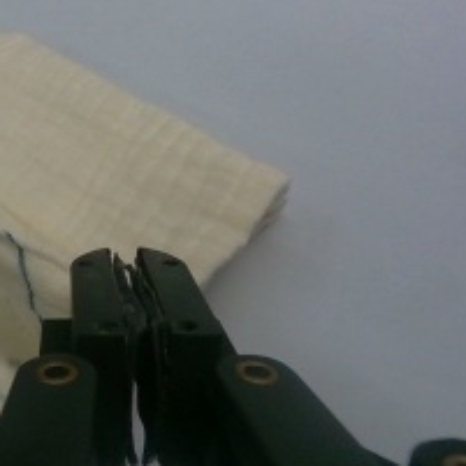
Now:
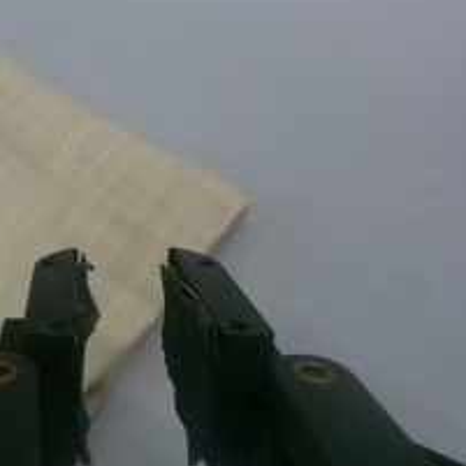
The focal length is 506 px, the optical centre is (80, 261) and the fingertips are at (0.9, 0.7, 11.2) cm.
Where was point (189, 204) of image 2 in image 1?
[229, 185]
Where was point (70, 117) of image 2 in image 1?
[123, 93]
